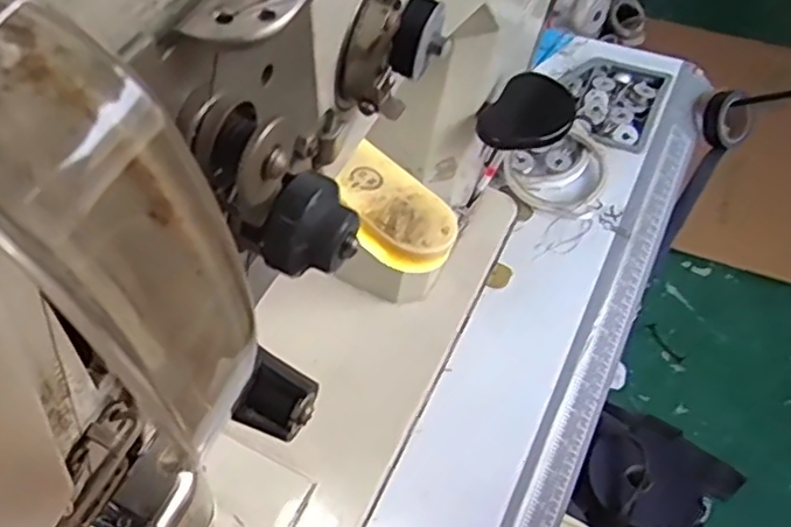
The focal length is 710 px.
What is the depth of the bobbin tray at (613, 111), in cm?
67.8
